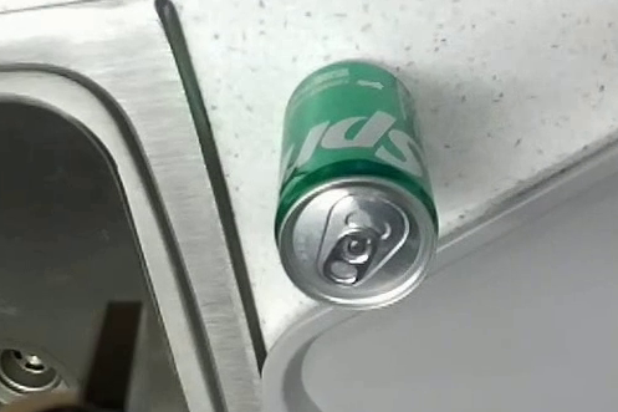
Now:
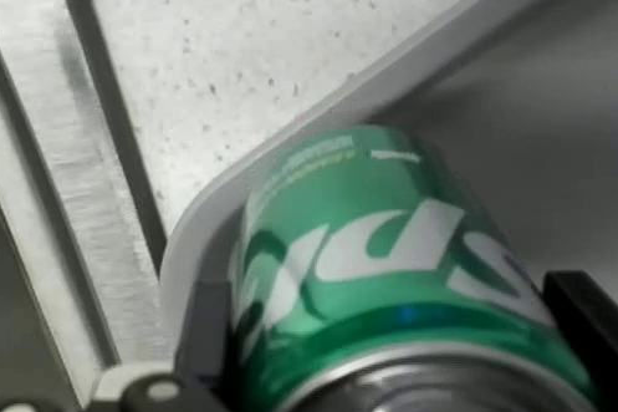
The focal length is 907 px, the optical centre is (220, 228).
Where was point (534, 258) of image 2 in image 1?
hidden
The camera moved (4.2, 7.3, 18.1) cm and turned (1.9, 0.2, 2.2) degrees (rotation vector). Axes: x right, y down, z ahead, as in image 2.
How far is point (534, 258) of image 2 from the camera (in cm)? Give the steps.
Same point in image 1: hidden, so can't triangulate
Depth ~ 27.9 cm
